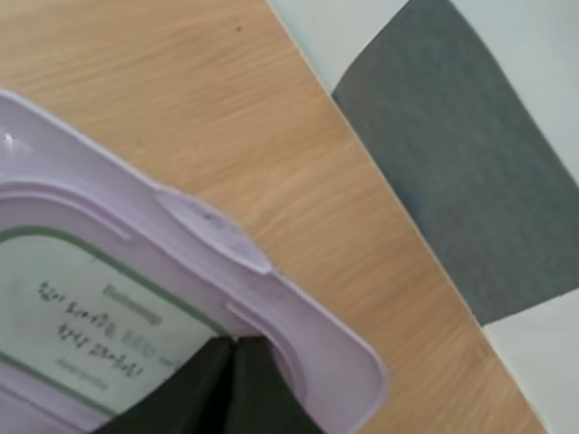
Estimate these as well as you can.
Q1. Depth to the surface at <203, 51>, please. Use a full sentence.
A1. The range from the camera to the surface at <203, 51> is 281 millimetres.

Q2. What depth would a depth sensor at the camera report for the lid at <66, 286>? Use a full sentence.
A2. The lid at <66, 286> is at a depth of 126 millimetres.

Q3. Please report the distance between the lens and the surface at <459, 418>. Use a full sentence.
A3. The camera is separated from the surface at <459, 418> by 250 millimetres.

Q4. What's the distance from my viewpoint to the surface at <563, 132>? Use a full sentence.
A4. The z-distance from the camera to the surface at <563, 132> is 216 millimetres.

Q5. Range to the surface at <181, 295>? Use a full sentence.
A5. The range from the camera to the surface at <181, 295> is 128 millimetres.

